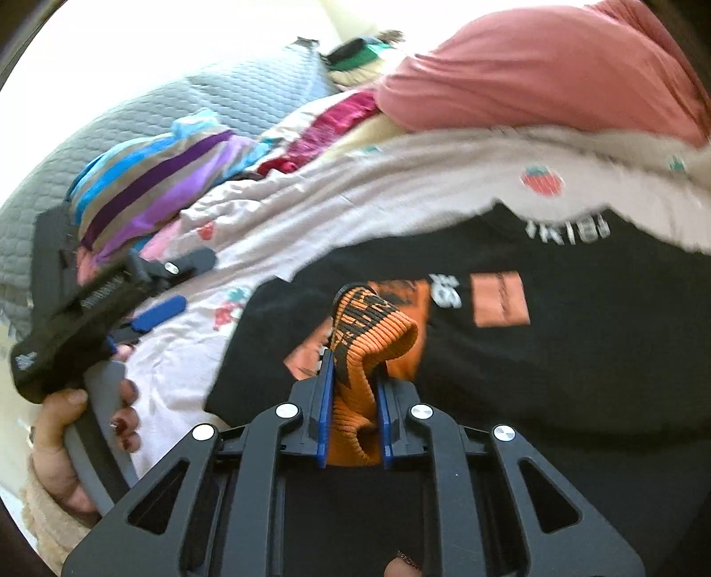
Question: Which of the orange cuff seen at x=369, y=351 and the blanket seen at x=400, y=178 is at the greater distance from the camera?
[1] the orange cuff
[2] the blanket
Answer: 2

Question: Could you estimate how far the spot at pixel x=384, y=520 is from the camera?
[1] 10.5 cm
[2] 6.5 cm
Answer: 1

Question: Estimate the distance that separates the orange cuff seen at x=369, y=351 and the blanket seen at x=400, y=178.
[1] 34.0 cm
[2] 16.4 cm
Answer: 1

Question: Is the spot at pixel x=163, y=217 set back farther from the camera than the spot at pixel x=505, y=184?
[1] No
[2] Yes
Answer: 2

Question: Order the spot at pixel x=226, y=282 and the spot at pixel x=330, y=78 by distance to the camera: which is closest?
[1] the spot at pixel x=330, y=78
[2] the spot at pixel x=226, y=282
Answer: 2

